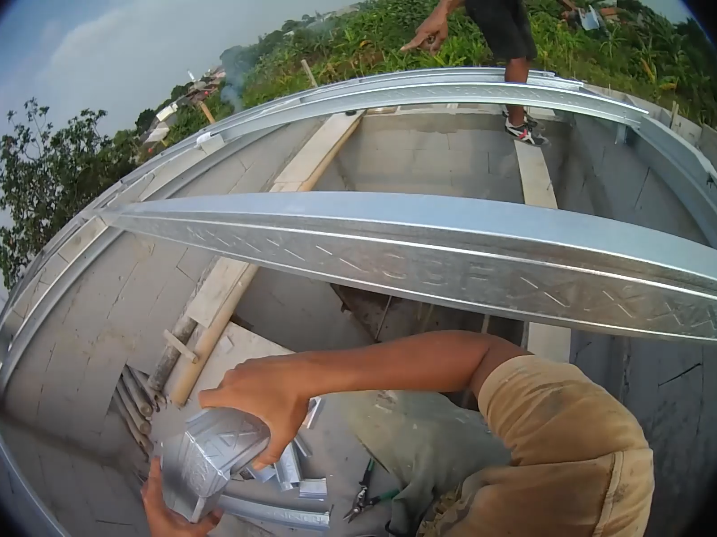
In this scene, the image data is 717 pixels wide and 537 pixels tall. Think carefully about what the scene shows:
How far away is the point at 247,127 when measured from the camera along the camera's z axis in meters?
1.280

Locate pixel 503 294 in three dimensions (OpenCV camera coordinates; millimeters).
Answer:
(91, 17, 156)

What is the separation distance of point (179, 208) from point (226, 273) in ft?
3.141

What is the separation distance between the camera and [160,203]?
34.4cm

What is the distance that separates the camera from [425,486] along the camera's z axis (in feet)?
1.069

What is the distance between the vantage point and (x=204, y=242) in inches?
12.43

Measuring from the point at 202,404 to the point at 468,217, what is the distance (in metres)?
0.305

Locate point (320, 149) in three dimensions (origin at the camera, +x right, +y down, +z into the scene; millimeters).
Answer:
(-225, -722, 1547)

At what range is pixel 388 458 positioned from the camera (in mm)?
383

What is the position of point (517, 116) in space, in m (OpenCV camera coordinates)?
(0.816, -0.765, 1.069)

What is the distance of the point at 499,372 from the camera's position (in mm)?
243

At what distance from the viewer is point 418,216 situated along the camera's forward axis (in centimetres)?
15.2

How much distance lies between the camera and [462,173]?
1.901 metres

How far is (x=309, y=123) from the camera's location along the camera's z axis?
1.854m
